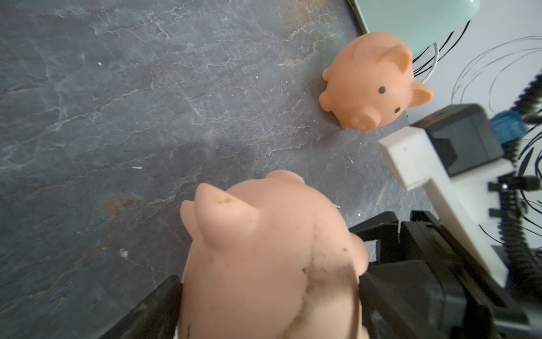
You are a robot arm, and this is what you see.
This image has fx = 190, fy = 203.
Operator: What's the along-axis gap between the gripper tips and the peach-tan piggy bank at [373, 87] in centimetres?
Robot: 16.8
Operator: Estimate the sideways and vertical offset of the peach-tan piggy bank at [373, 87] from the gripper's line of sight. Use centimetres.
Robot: 11.8 to the right and 7.0 up
